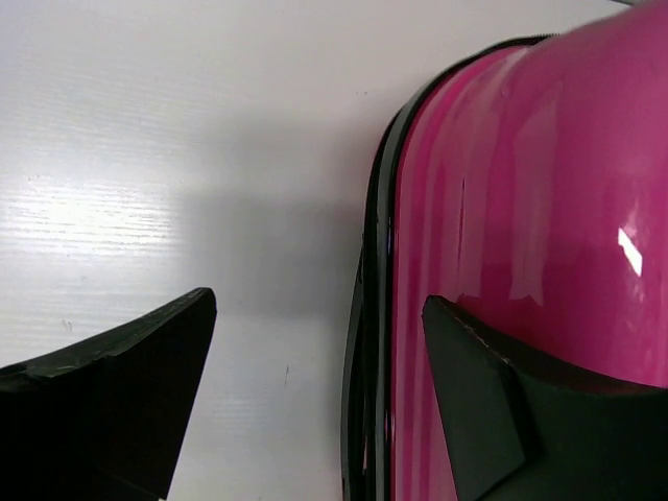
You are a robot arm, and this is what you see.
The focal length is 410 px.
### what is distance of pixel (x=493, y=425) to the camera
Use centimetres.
8.2 cm

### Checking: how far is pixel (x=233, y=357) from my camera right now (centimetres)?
29.8 cm

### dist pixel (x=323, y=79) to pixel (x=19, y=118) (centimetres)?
19.2 cm

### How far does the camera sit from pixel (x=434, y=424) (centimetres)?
16.9 cm

